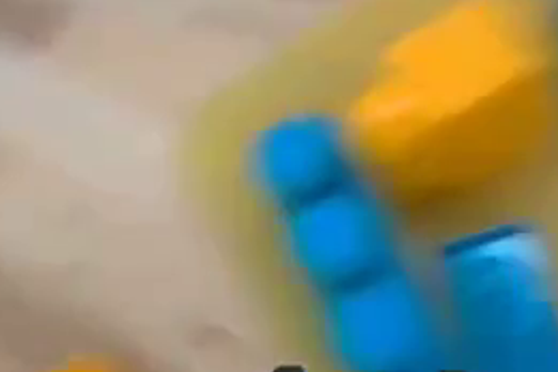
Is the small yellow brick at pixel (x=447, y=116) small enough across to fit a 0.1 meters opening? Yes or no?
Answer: Yes.
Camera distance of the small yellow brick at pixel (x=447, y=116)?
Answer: Maybe 0.205 meters.
